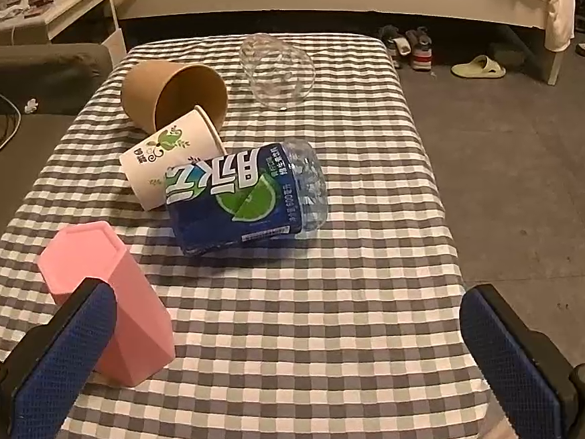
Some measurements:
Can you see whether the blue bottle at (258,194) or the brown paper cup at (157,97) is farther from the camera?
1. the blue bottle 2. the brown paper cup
2.
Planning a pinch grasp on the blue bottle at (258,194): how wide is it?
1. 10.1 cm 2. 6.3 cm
2.
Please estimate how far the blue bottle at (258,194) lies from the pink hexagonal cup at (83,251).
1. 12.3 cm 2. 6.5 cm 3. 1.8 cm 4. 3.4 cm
1.
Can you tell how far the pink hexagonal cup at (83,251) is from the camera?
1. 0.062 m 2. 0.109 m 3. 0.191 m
3.
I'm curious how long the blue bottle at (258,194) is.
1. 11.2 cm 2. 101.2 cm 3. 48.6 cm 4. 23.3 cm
1.
